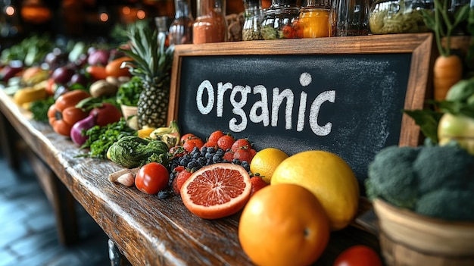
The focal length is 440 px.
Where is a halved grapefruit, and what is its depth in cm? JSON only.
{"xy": [216, 190], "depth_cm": 72.0}
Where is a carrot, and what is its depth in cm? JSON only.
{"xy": [446, 74], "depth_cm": 62.7}
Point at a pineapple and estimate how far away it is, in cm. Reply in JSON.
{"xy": [151, 73], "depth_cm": 108.2}
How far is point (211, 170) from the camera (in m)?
0.760
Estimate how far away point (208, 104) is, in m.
0.977
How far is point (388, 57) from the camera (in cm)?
70.2
